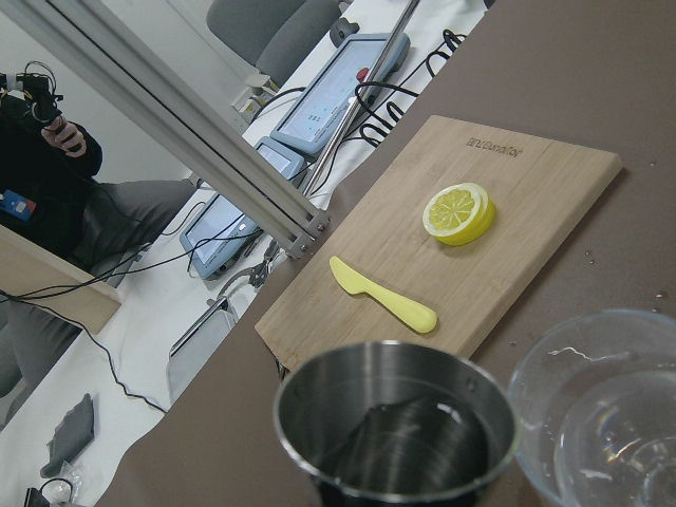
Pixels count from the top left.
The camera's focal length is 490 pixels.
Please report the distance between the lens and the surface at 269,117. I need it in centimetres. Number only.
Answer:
117.2
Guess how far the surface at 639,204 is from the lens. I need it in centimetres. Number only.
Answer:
38.0
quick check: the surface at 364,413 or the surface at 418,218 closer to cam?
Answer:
surface at 364,413
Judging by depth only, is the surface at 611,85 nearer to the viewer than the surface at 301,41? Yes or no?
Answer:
yes
